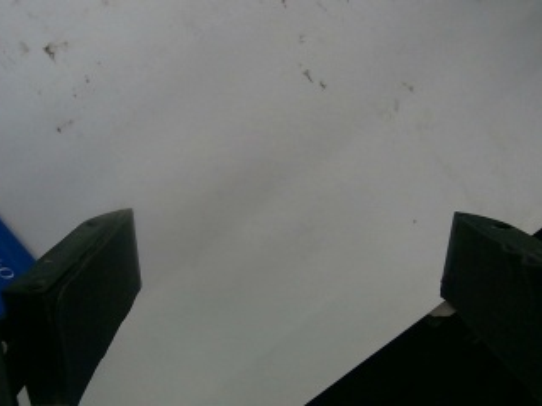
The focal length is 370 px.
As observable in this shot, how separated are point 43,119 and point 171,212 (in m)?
0.088

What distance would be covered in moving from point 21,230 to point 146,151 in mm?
86

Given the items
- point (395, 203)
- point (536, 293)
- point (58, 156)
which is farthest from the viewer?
point (395, 203)

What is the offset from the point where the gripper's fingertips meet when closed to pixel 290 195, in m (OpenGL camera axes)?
(0.007, 0.012, -0.105)

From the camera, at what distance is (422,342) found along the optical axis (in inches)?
9.32

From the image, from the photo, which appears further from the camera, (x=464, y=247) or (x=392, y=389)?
(x=392, y=389)

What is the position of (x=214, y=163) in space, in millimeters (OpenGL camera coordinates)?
(-33, 23, -212)

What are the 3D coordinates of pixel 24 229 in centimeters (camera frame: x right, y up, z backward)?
(-14.2, -1.5, -20.3)

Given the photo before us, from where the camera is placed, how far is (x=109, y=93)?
0.662ft

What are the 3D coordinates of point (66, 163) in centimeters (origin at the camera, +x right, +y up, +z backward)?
(-11.6, 2.3, -20.3)

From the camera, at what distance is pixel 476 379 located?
9.69 inches

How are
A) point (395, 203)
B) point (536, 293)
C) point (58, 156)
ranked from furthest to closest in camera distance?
point (395, 203) → point (58, 156) → point (536, 293)

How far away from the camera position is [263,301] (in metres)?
0.223

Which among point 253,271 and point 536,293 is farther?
point 253,271

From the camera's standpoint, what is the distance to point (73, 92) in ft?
0.654

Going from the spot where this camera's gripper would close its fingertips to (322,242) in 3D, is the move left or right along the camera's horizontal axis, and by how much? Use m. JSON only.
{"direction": "right", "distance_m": 0.027}

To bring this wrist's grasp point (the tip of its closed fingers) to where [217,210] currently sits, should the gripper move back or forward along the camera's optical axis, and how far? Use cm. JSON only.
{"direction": "forward", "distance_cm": 10.1}

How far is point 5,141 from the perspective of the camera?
198 millimetres

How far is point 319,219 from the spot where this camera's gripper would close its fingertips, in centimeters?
11.1

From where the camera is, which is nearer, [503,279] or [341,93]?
[503,279]

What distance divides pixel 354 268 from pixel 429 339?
0.225ft

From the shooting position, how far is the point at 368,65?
216mm

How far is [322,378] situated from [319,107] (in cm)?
16.6

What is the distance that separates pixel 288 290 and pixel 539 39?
21.3 cm

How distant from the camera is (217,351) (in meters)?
0.222

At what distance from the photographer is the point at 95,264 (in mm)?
71
